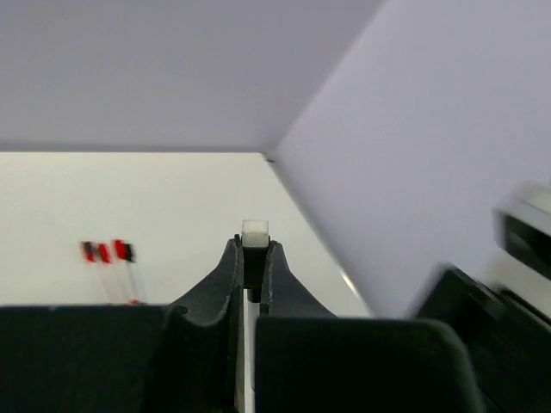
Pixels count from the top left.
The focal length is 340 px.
From where this photo was taken, how far away is the point at <17, 95>? Measure in cm. Roughly is fine.
Roughly 47 cm from the viewpoint.

The point at <30, 75> and the point at <176, 194>: distance? Measure in cm. Roughly is fine.
approx 29 cm

Tell me how far into the scene the point at <176, 194> sits, measured from the camera. Measure in cm. Roughly is fine.
Roughly 66 cm.

Estimate the distance from the camera to the point at <47, 38>. Measure in cm. Roughly is fine.
That's 44 cm.

Answer this for the image: the point at <114, 288> closer to the camera than the point at <490, 77>?
yes

So how far away from us is the point at <367, 243> in this picture? Measure in cm. Roughly is fine.
That's 80 cm.

Q: distance between the point at <47, 38> and the point at <490, 77>? Measure in cm. Roughly is fine.
Close to 70 cm.

